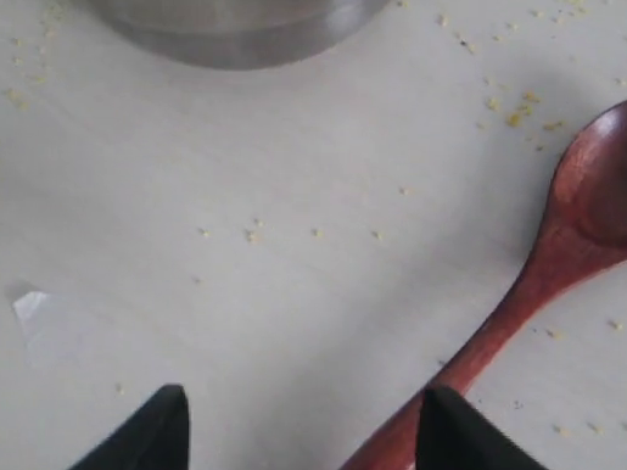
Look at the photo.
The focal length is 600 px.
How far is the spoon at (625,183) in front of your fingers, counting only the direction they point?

7.0 cm more.

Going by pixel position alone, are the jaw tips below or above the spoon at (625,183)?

In the photo, the jaw tips are below the spoon at (625,183).

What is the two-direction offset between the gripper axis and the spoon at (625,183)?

Move the gripper 9.3 cm right and 3.3 cm up.

